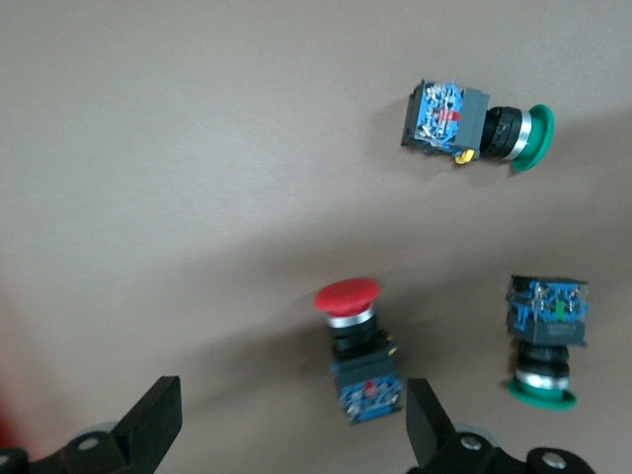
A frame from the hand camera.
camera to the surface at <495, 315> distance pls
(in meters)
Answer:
0.250 meters
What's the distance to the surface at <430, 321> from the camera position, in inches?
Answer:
9.7 inches
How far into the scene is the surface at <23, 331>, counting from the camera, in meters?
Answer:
0.225 meters
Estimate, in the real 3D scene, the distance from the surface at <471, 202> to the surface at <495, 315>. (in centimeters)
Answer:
7.6 centimeters
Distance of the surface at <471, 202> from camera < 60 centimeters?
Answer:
Yes
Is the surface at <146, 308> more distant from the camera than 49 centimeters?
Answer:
No
